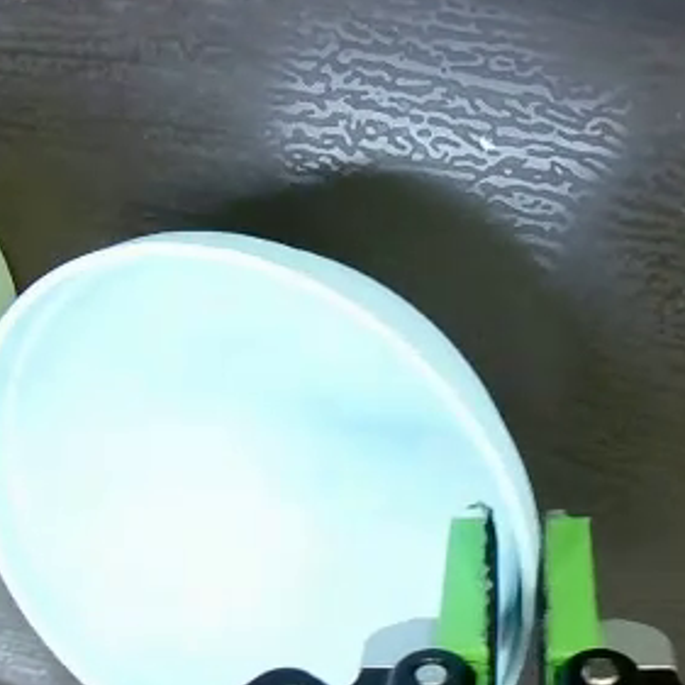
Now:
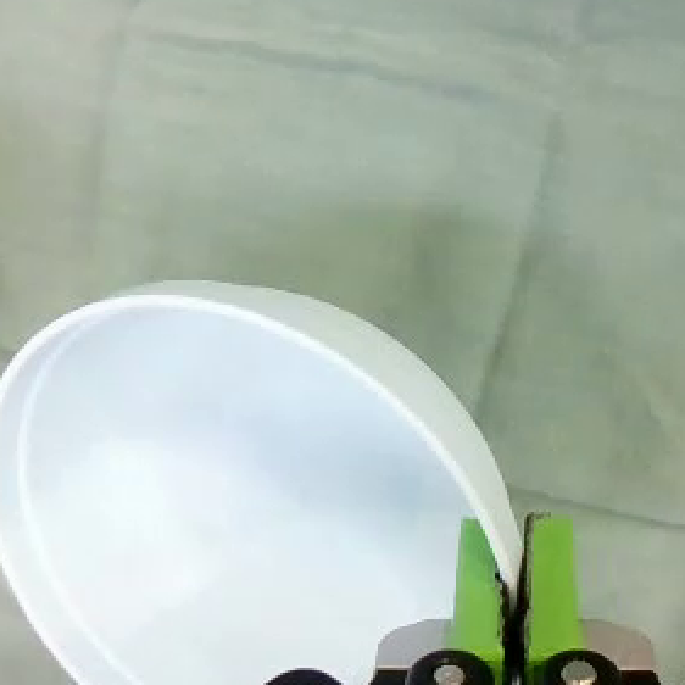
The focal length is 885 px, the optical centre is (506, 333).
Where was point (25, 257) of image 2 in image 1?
hidden
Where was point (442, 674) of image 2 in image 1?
on the gripper
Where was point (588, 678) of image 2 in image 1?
on the gripper
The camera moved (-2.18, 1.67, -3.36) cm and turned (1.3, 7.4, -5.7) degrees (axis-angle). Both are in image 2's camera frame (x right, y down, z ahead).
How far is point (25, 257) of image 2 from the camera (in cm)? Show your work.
Match in image 1: hidden, so can't triangulate
Depth ≈ 22.1 cm
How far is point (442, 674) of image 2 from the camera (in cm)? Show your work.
Match in image 1: it moves with the camera, so can't triangulate
Depth ≈ 10.6 cm
